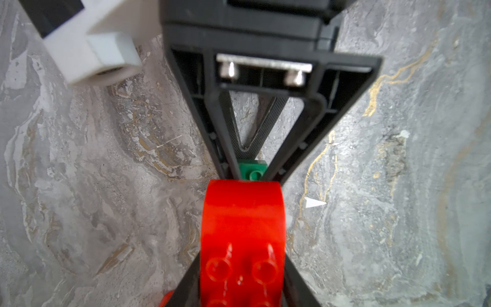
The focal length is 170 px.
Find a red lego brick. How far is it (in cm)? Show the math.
Pixel: (243, 224)
Opposite edges: (201, 243), (285, 245)
Size in pixels = √((285 − 201)² + (245 − 243)²) = 84 px
Physical size ≈ 3.3 cm
Distance = focal length × physical size / size in pixels = 170 × 3.3 / 84 = 6.7 cm
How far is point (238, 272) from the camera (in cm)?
6.7
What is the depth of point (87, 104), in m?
0.158
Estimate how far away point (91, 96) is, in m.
0.157
